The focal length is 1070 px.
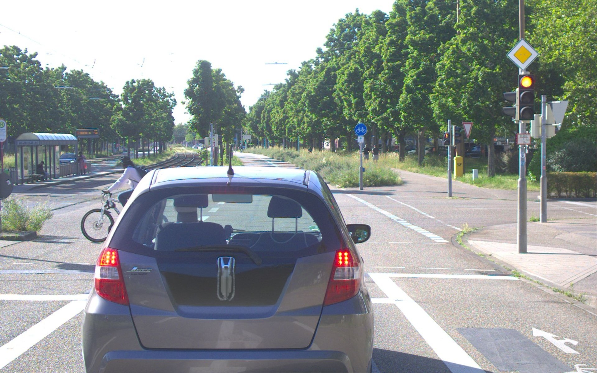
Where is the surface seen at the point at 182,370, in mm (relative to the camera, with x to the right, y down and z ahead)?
(-609, 994, 5670)

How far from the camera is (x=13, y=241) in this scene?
21.1 meters

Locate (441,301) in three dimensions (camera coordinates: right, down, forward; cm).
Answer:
(169, 137, 1239)

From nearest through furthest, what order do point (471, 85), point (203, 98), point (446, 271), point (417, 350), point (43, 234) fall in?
point (417, 350) < point (446, 271) < point (43, 234) < point (471, 85) < point (203, 98)

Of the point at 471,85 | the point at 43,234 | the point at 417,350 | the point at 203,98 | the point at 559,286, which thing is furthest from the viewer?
the point at 203,98

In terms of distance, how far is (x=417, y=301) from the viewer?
40.6 ft

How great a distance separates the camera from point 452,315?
11.2m

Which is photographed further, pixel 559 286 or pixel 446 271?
pixel 446 271

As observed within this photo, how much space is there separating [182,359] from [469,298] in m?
7.52

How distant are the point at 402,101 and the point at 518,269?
208 feet

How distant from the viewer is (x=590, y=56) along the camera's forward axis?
5458cm

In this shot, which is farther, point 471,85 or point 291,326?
point 471,85

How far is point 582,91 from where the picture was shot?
185ft

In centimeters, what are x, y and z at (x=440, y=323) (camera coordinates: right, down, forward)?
(144, 140, 1067)

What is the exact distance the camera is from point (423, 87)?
6627 centimetres

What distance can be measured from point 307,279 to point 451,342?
4.15 meters

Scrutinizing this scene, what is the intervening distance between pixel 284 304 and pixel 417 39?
60.8 metres

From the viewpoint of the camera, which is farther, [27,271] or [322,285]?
[27,271]

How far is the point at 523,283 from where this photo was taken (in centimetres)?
1476

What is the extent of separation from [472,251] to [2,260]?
8.53m

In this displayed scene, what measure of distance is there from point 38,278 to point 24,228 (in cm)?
864

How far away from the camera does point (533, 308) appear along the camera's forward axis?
12083mm

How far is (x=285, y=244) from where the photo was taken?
23.7 ft
